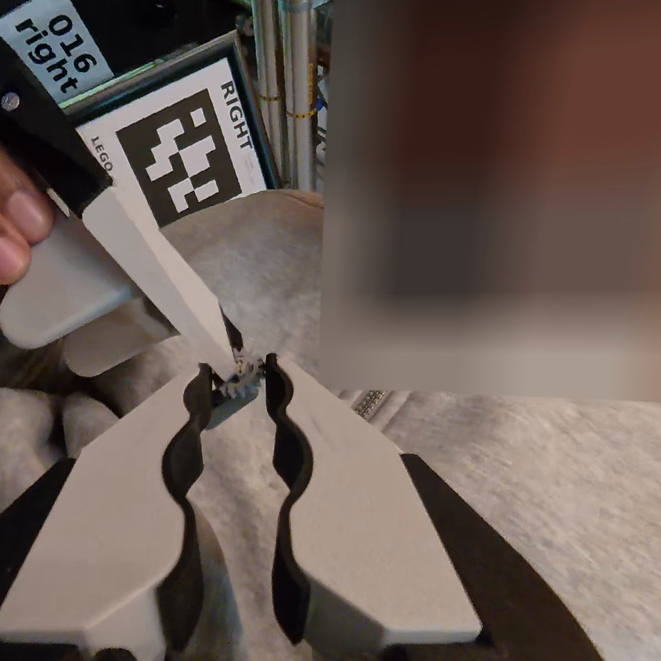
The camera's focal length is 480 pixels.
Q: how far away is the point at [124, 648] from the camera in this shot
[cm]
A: 5.4
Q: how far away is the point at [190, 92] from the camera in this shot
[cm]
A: 71.3
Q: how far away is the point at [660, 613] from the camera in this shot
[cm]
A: 15.8
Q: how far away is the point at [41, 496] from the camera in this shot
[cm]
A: 7.3
